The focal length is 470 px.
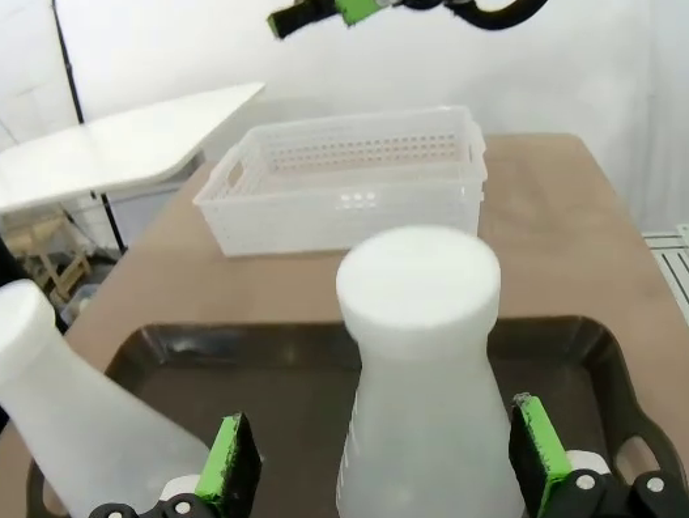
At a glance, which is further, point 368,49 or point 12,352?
point 368,49

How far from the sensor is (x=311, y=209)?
1.438 feet

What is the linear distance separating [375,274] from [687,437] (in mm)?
259

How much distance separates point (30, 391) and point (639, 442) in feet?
1.082

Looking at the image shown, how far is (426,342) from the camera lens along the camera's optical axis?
130 mm

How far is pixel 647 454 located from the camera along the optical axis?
23.2 centimetres

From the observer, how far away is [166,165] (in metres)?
0.801

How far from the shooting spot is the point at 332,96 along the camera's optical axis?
1348 millimetres

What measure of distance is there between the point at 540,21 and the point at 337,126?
86.7cm

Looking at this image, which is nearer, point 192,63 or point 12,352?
point 12,352

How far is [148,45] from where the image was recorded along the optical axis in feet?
4.403

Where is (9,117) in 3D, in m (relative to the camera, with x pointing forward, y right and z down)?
(1.684, -1.494, -0.651)

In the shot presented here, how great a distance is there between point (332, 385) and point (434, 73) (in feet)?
3.714

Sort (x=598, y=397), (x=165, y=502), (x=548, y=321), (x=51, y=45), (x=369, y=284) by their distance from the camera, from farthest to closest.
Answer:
(x=51, y=45) > (x=548, y=321) > (x=598, y=397) > (x=369, y=284) > (x=165, y=502)

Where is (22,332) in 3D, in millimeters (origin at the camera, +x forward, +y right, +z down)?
(155, -127, 27)

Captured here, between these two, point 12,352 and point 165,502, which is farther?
point 12,352

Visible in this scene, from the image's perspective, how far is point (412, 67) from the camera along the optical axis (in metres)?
1.252

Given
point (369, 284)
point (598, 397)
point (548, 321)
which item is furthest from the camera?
point (548, 321)

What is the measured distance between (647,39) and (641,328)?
3.752ft

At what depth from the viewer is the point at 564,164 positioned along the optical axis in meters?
0.551

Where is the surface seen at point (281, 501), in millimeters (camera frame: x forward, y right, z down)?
(260, -39, 146)

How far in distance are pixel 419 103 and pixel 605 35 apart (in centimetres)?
57.7

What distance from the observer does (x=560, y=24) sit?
107.6 cm
